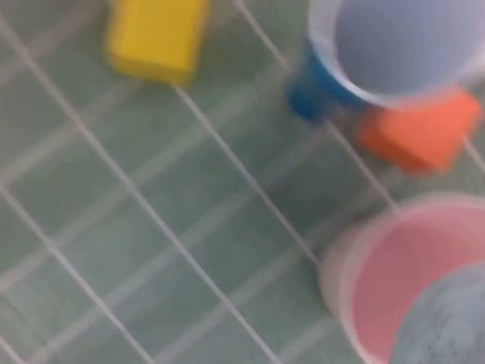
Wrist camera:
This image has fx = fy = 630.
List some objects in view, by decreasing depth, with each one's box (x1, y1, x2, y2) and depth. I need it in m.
- orange block: [355, 88, 483, 173], 0.301 m
- yellow block: [106, 0, 207, 84], 0.283 m

